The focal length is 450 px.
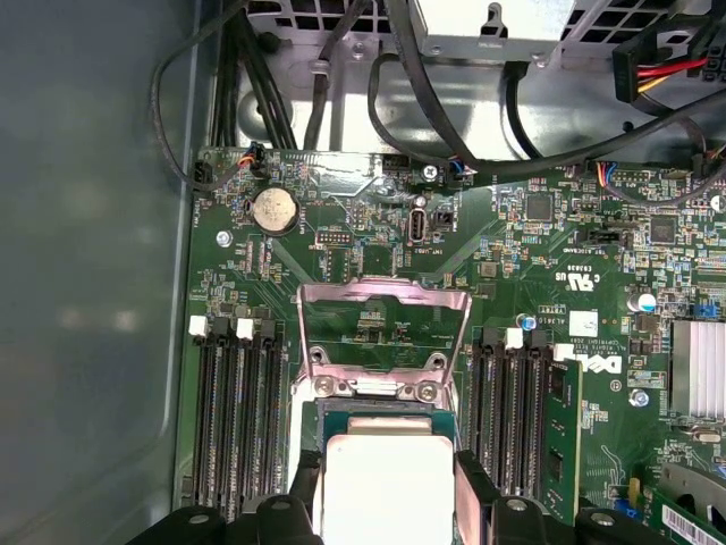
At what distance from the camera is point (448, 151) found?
22.2 centimetres

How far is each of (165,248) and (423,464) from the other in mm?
137

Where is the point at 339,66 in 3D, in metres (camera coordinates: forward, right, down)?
(0.228, -0.012, -0.108)

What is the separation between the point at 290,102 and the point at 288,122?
0.01 metres

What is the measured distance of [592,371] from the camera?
205mm

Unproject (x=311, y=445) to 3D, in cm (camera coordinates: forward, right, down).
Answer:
(20.4, -2.4, 7.6)

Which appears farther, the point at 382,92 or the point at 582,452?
the point at 382,92

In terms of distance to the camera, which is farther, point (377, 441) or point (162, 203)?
point (162, 203)

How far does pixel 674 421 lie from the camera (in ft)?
0.67

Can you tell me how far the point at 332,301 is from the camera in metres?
0.20

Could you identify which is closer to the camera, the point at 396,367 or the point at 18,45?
the point at 18,45

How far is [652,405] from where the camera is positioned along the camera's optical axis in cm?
20.3

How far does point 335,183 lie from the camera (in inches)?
8.33

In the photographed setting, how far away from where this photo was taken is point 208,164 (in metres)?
0.21

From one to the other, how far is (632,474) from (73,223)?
0.798 ft

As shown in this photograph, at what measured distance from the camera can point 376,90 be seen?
0.22 metres

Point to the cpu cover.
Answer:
(385,293)

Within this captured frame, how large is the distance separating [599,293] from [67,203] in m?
0.21
